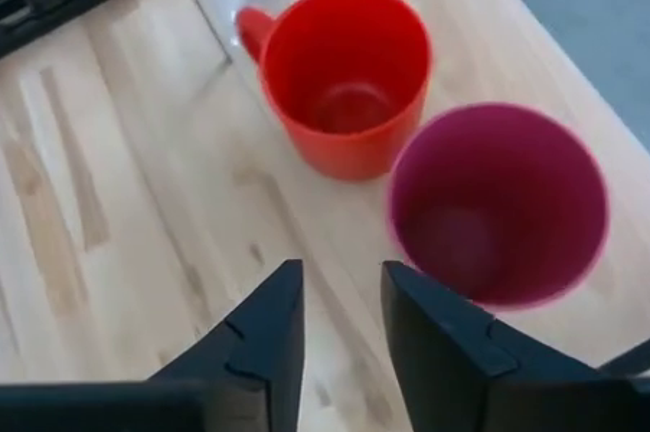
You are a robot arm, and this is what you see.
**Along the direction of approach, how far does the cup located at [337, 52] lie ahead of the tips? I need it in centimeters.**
That'd be 19.6 cm.

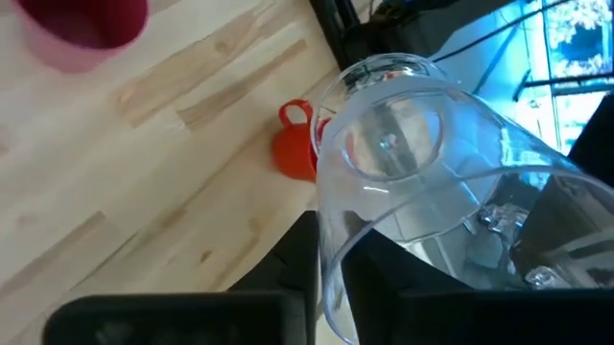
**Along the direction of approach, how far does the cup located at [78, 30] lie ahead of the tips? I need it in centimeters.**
That'd be 22.7 cm.

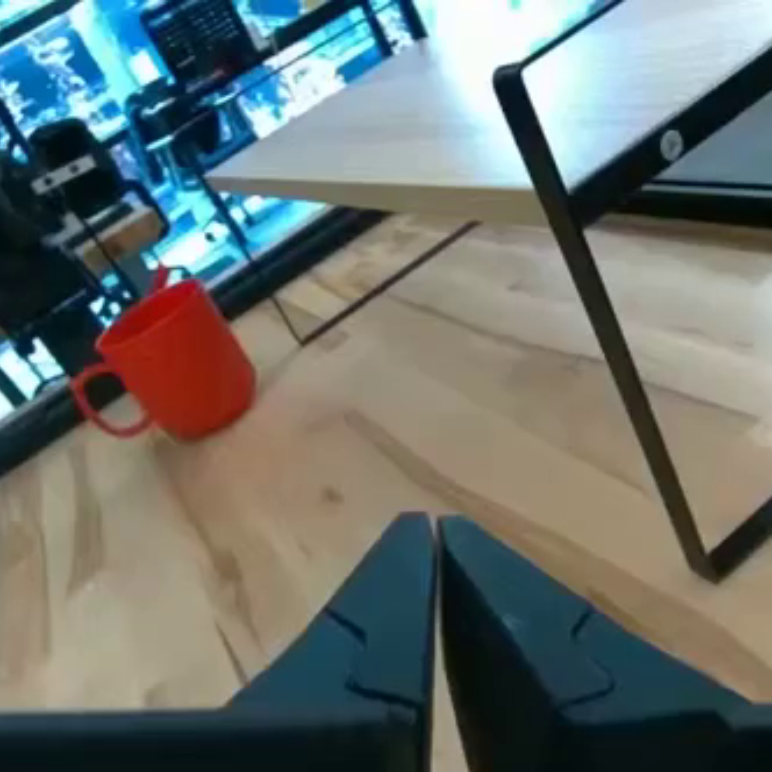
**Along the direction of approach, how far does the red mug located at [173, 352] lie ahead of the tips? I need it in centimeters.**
That'd be 39.3 cm.

